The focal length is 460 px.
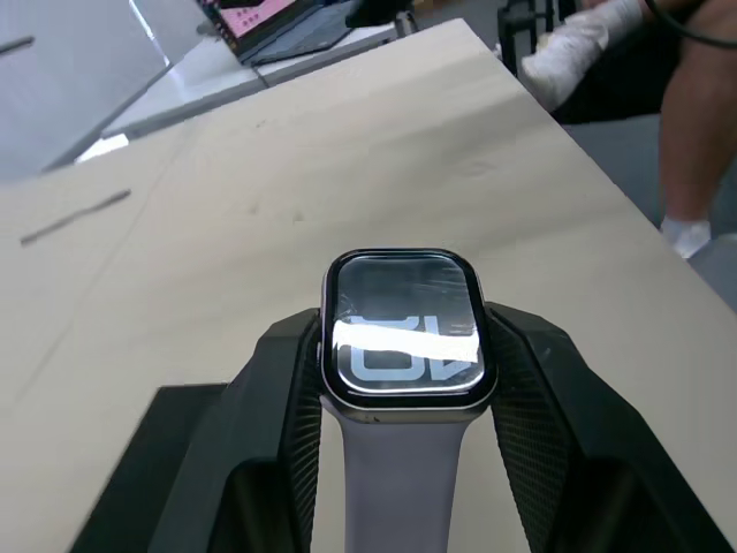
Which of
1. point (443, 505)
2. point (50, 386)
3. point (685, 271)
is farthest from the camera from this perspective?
point (50, 386)

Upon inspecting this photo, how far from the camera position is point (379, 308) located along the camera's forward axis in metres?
0.093

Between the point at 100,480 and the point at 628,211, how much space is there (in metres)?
0.328

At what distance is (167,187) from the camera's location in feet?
1.842

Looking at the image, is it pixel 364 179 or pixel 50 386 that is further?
pixel 364 179

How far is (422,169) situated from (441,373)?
316 millimetres

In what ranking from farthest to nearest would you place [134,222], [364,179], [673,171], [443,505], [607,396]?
[673,171]
[134,222]
[364,179]
[443,505]
[607,396]

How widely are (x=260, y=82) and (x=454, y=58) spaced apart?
55.4 centimetres

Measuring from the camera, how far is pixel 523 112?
40.2 cm

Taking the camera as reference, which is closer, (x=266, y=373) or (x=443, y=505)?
(x=266, y=373)

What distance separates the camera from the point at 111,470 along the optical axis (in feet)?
0.786

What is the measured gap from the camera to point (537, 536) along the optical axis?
0.229ft

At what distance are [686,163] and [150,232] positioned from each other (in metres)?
1.009

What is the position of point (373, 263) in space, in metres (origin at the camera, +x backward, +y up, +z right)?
(-0.101, 0.002, 0.002)

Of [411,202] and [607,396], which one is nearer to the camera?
[607,396]

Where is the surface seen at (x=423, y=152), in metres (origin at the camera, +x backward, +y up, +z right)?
(-0.403, 0.109, 0.054)

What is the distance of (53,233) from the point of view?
57.3cm

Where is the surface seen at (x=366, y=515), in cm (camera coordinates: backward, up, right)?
(-9.5, -5.1, 0.1)

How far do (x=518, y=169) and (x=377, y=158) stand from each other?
5.70 inches

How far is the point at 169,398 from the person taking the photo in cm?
26.5

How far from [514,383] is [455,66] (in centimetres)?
56.9

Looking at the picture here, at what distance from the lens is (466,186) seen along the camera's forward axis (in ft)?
1.102

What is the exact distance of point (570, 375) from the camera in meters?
0.069
